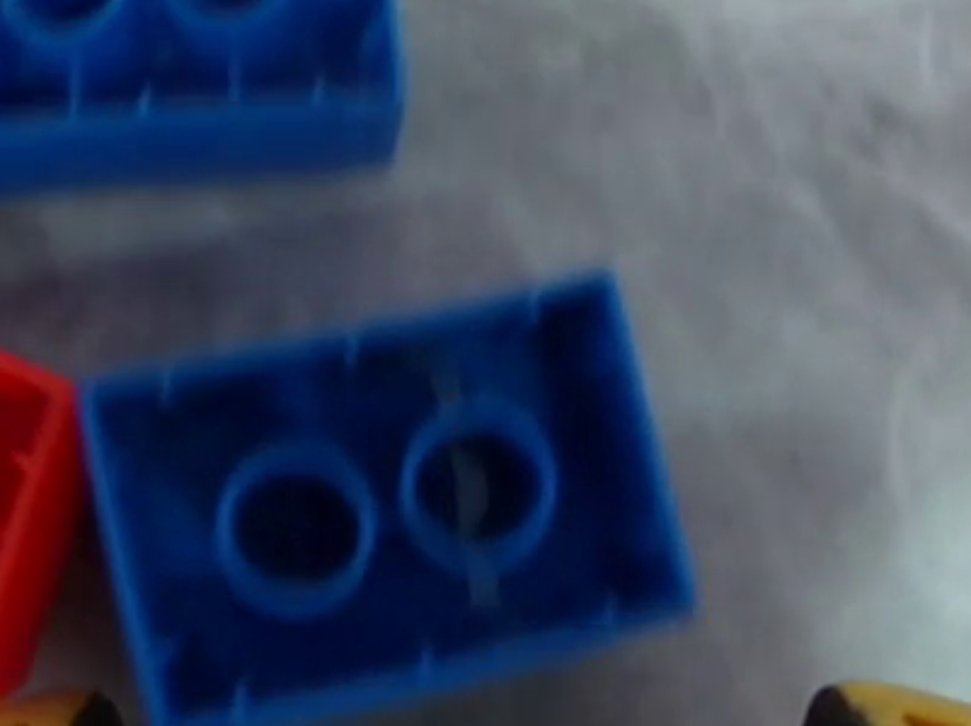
<question>The upturned blue lego at (376, 502) — how wide is it in reality? Roughly is fine. Tell me briefly.</question>
<answer>My estimate is 3 cm.</answer>
<question>I want to know how far the upturned blue lego at (376, 502) is from the camera. Roughly is fine. Tell me briefly.</question>
<answer>8 cm, roughly.</answer>
